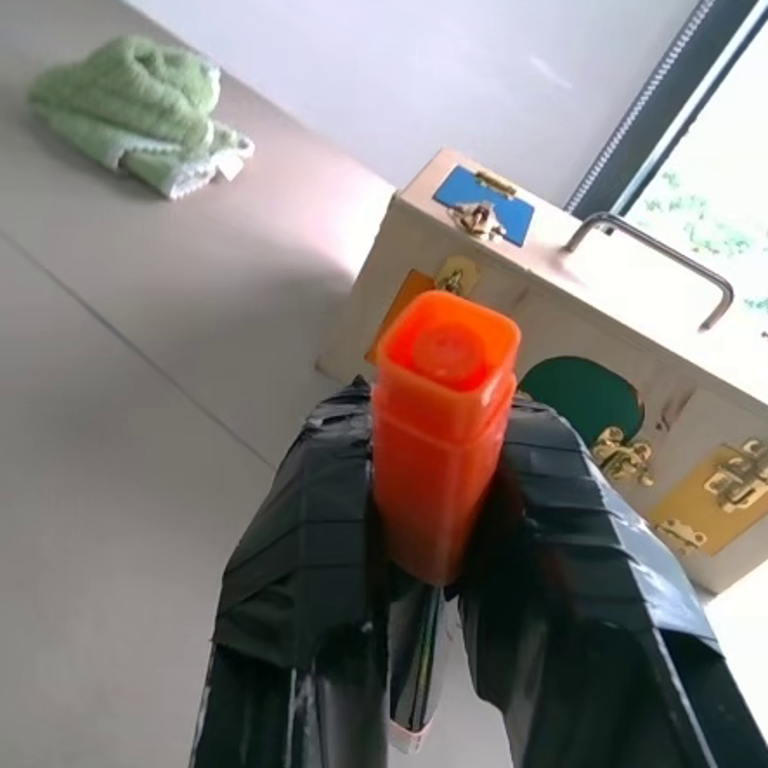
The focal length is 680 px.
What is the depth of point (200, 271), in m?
0.444
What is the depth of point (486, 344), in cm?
6.1
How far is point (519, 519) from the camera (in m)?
0.065
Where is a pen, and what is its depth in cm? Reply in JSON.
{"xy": [441, 406], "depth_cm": 6.1}
